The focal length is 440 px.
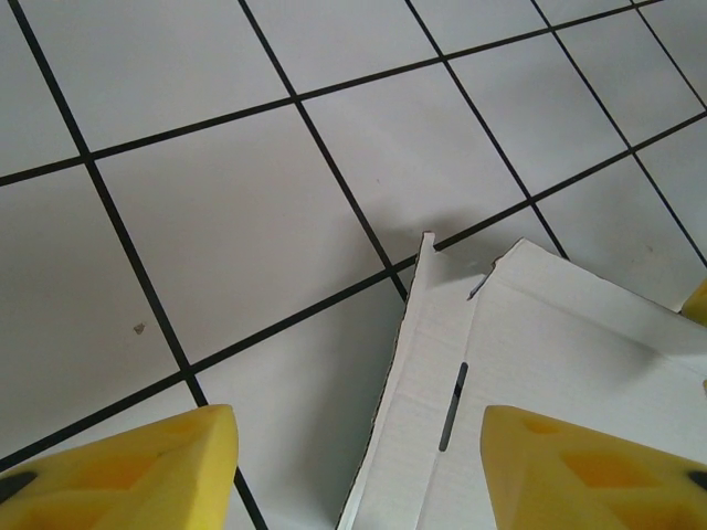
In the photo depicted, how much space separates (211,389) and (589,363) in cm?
18.8

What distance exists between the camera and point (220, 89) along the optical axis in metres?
0.210

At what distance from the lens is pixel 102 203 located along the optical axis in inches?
7.04

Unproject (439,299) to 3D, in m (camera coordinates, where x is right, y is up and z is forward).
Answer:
(0.042, -0.015, 0.210)

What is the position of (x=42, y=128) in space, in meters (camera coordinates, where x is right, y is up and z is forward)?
(-0.129, 0.058, 0.180)

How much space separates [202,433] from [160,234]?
0.414ft

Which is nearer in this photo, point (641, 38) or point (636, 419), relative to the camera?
point (636, 419)

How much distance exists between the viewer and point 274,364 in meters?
0.180

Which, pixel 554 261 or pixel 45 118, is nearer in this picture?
pixel 45 118

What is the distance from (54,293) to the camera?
16.4cm

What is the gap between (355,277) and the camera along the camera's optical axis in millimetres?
202

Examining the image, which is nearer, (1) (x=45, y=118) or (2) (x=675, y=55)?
(1) (x=45, y=118)

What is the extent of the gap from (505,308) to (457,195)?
64mm

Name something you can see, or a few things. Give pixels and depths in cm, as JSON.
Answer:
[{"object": "box", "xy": [531, 364], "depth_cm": 21.6}]

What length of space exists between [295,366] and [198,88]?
13.8 cm

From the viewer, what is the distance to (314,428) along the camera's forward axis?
0.178 metres

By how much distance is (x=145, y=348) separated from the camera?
0.168 metres

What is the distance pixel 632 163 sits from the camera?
28.3cm
